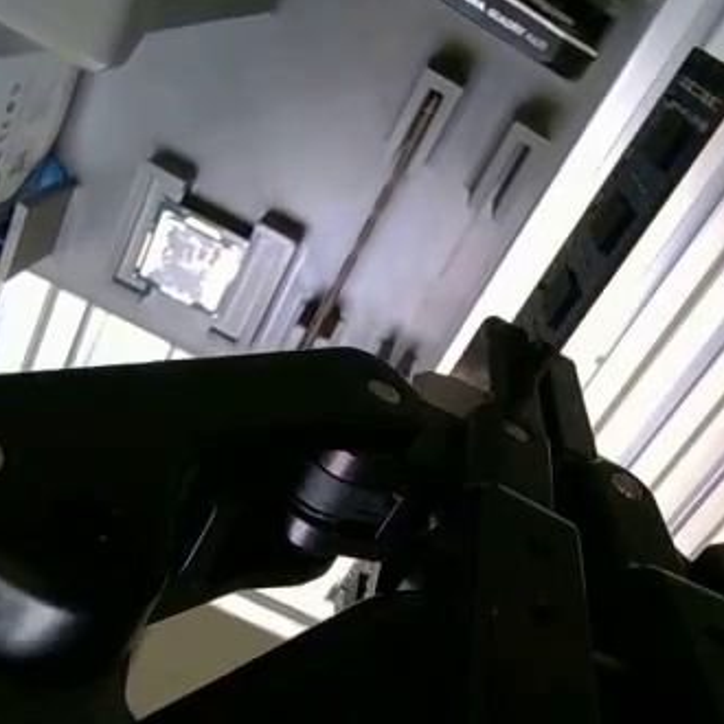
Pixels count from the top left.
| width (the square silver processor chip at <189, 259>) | 3.5 cm. |
